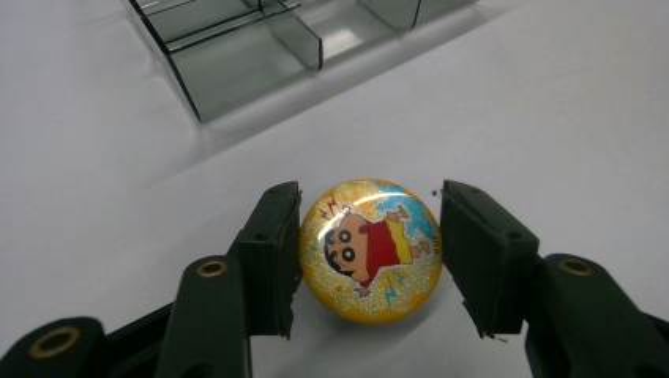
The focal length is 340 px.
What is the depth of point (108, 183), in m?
0.142
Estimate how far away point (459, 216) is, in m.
0.082
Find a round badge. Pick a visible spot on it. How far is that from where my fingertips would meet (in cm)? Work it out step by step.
Where the fingertips would meet: pixel (363, 211), depth: about 11.4 cm
Round badge: pixel (370, 238), depth: about 8.7 cm
Ahead = object depth - fingertip depth = 8.7 - 11.4 = -2.7 cm
Right of the fingertips: about -0.1 cm
Down from the fingertips: about 0.5 cm
Distance = sqrt(ahead^2 + right^2 + down^2) = sqrt((-2.7)^2 + (-0.1)^2 + 0.5^2) = 2.7 cm
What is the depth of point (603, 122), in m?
0.161
